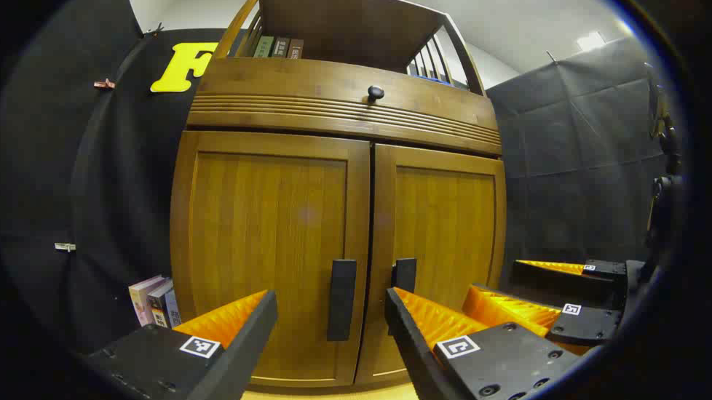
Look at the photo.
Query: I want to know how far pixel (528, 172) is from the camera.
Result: 38.2 in.
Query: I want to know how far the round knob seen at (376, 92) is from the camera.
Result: 12.6 in.
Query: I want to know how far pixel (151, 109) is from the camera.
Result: 21.4 in.
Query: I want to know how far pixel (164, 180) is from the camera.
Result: 22.7 in.
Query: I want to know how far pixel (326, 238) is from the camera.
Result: 12.3 in.
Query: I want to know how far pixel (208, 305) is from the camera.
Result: 10.1 in.
